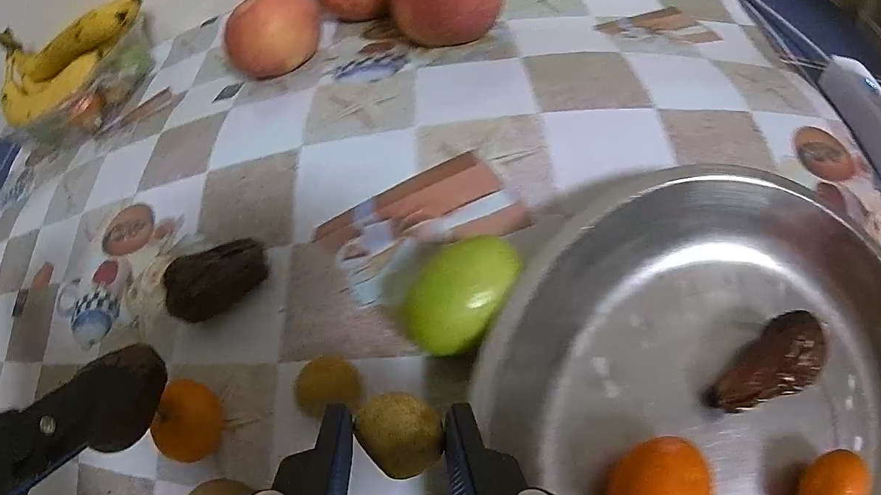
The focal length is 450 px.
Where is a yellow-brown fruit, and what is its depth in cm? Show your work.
Pixel: (400, 434)
Opposite edges: (373, 396), (430, 467)
Apparent size = sqrt((430 - 373)**2 + (467 - 396)**2) = 91 px
True size ~ 2.6 cm
Depth = focal length * true size / apparent size = 450 * 2.6 / 91 = 12.9 cm
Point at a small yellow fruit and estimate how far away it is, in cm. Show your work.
Pixel: (328, 383)
Opposite edges: (294, 397), (362, 375)
Apparent size = sqrt((362 - 294)**2 + (397 - 375)**2) = 71 px
True size ~ 2.8 cm
Depth = focal length * true size / apparent size = 450 * 2.8 / 71 = 17.7 cm
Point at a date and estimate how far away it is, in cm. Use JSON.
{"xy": [771, 363], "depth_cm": 12.1}
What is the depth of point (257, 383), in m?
0.198
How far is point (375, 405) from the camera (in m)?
0.124
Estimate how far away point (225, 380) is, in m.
0.202
